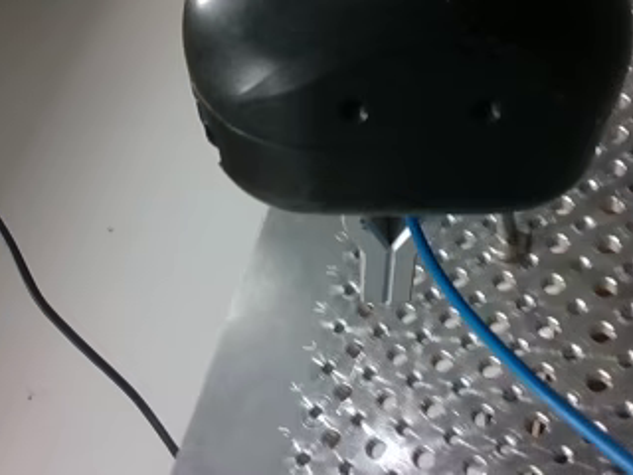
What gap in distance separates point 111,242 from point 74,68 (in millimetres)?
748

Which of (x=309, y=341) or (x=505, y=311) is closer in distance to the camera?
(x=505, y=311)

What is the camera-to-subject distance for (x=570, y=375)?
227 millimetres

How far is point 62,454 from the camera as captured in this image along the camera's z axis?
113.2cm

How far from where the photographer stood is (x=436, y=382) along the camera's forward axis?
24.7 centimetres

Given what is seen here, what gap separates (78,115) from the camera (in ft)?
5.671

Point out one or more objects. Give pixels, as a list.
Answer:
- black wire (34, 297)
- blue cable (497, 347)

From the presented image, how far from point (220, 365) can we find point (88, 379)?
3.319 feet

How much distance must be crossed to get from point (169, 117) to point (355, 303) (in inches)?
55.19

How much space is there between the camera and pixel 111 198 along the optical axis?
1.484 metres

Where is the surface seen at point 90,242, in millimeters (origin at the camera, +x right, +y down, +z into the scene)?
(-528, 12, 1431)

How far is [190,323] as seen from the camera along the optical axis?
1.217 meters

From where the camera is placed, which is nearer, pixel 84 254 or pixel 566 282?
pixel 566 282

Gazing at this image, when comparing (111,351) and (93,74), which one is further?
(93,74)

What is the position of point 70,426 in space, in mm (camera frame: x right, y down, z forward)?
(-467, 359, 1155)

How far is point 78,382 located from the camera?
119.7 cm

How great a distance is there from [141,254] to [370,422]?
1.180m

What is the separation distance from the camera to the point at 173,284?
4.195ft
